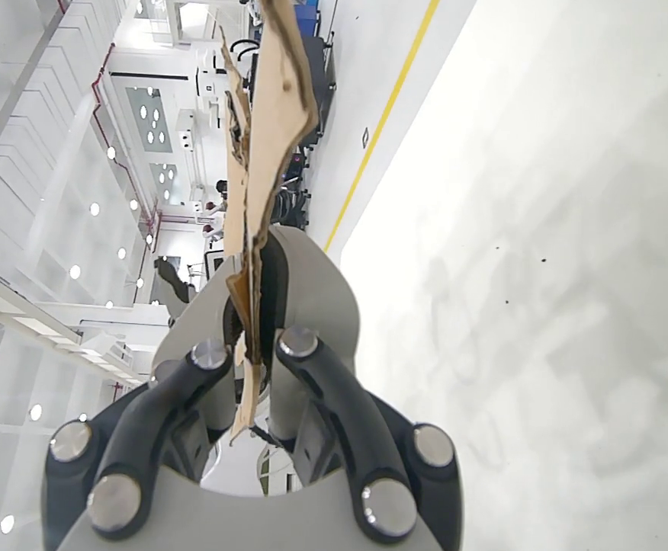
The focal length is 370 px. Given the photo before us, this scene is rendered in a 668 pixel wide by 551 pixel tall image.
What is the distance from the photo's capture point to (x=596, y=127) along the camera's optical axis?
0.237m

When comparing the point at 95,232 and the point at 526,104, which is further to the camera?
the point at 95,232

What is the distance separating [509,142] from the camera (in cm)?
31.3

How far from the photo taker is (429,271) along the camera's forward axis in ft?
1.436

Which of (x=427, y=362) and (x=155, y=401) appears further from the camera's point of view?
(x=427, y=362)

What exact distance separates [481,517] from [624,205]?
0.902 ft

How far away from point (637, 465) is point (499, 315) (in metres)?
0.135

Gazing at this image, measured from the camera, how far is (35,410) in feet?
15.270

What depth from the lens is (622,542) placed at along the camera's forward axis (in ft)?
0.711

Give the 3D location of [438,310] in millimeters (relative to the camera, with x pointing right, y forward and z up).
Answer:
(110, 421, -38)

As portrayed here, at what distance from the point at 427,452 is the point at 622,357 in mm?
206

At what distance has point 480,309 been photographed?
1.154ft

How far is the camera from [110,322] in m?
5.533

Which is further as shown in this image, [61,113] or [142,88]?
[142,88]

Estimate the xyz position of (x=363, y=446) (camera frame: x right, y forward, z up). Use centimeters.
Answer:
(0.5, 7.1, -3.2)

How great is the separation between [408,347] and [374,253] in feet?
0.592

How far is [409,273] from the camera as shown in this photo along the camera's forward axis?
19.23 inches
